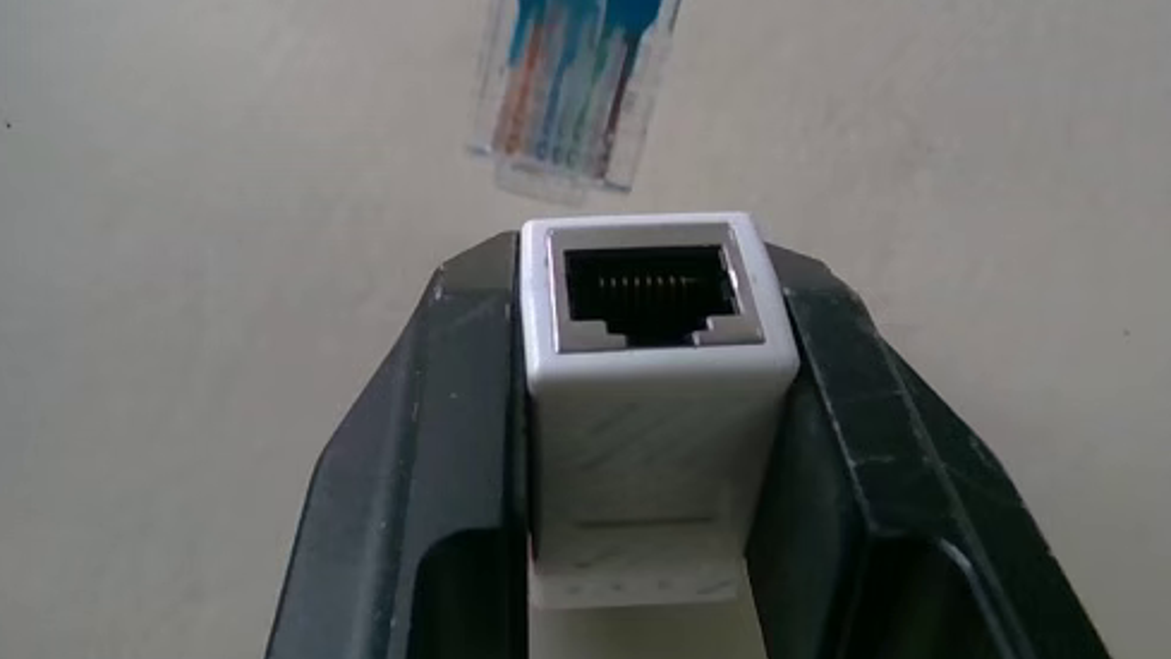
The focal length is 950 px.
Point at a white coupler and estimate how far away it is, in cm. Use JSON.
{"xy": [647, 358], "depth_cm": 7.0}
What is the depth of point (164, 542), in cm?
9.3
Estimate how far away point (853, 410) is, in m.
0.067
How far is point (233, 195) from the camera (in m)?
0.115
